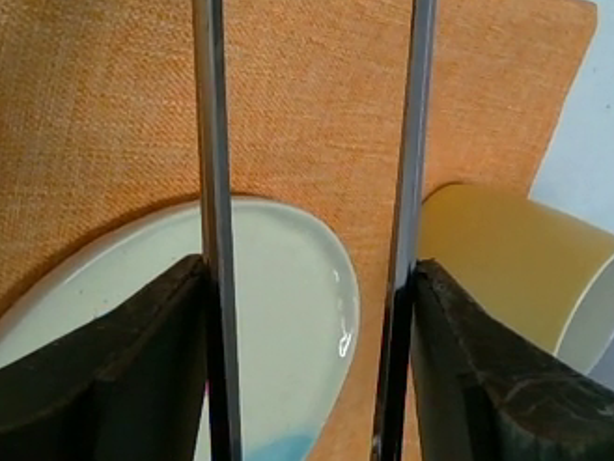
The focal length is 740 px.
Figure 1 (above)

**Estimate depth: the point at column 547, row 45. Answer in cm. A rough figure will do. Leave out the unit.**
38

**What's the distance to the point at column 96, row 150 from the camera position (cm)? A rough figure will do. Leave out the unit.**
24

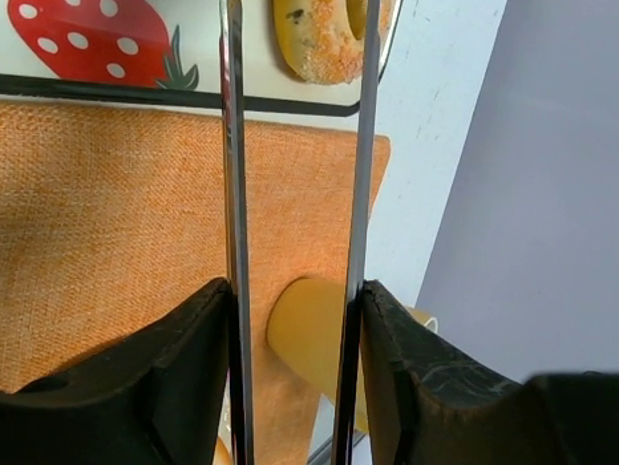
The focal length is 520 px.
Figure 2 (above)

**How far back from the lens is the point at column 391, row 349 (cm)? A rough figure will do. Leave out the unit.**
10

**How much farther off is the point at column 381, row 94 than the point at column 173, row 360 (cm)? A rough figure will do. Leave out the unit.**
32

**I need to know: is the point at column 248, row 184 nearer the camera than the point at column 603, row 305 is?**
yes

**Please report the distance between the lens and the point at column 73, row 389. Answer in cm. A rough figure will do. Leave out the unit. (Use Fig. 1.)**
8

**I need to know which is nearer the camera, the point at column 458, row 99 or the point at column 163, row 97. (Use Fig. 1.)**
point at column 163, row 97

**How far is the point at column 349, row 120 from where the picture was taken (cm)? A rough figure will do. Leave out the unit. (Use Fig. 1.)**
31

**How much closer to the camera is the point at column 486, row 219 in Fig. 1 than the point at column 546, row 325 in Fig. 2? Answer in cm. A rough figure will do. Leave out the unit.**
36

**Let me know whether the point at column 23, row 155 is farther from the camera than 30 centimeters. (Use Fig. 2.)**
no

